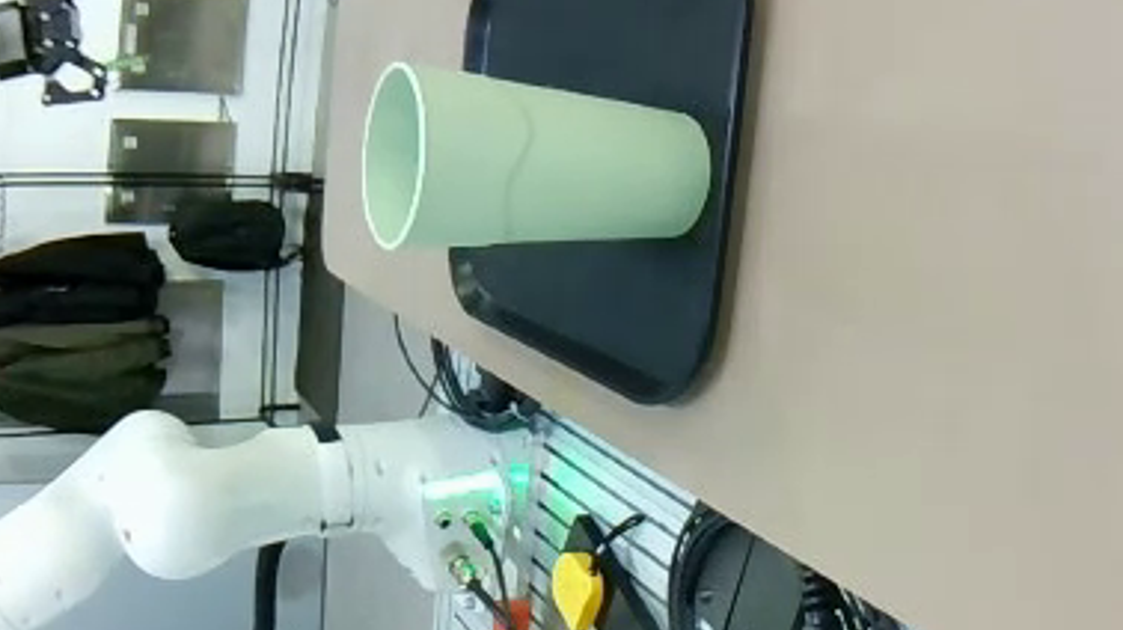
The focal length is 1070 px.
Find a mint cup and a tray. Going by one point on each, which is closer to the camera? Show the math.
Mint cup: at (479, 161), depth ≈ 45.9 cm
Tray: at (631, 7), depth ≈ 59.2 cm
Depths: 45.9 < 59.2
Answer: mint cup
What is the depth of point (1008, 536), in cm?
38.0
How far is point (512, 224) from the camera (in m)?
0.49
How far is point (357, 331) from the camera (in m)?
3.99
